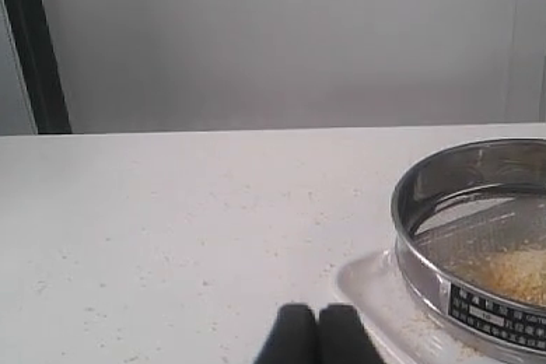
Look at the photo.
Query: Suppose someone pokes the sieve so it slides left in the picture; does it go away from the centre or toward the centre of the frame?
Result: Toward the centre.
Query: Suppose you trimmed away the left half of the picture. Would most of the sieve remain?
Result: Yes.
